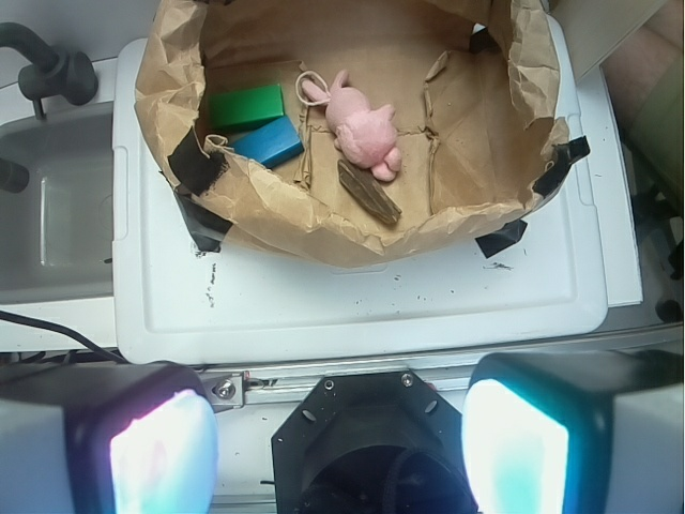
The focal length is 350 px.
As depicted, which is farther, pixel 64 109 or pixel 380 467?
pixel 64 109

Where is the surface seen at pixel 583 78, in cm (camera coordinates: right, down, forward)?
(23.7, -16.9, 30.0)

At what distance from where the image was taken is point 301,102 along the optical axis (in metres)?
0.301

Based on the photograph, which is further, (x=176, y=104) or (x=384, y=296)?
(x=384, y=296)

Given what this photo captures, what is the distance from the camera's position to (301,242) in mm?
181

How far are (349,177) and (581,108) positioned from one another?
223 millimetres

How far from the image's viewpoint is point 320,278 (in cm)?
29.3

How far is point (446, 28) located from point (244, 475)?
1.380 feet

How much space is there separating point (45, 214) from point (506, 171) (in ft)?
1.463

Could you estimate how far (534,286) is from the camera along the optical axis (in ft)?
0.943

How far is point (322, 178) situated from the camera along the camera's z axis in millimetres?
298

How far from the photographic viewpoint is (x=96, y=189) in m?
0.352

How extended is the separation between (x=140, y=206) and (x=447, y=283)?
27.0 centimetres

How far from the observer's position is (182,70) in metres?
0.201

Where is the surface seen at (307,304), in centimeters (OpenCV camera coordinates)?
(-1.5, 3.5, 29.1)

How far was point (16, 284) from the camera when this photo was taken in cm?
33.3

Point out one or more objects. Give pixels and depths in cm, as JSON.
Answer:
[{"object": "black mount", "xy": [369, 428], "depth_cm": 22.3}, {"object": "wood chip", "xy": [367, 193], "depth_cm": 28.1}, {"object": "grey sink", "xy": [55, 203], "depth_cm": 35.3}, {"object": "white plastic lid", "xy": [352, 305], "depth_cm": 29.0}, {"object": "pink plush", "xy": [363, 125], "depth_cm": 26.6}]
